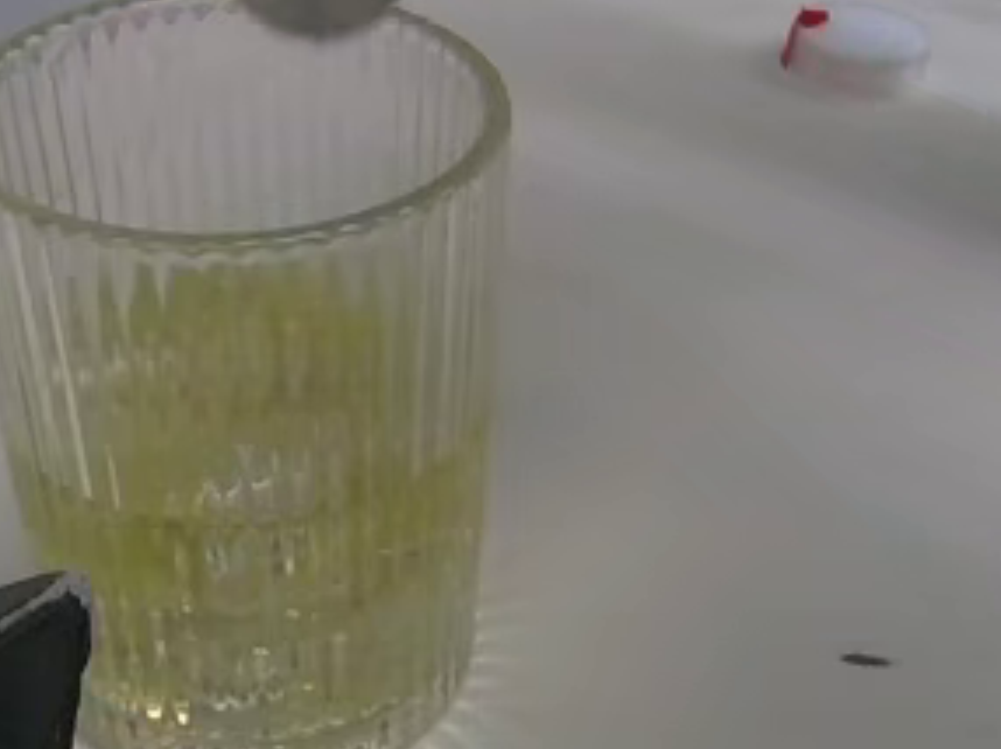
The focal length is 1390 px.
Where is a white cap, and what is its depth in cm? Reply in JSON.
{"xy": [866, 50], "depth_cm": 37.0}
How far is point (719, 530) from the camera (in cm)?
23.8
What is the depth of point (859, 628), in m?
0.221
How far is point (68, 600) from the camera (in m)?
0.098
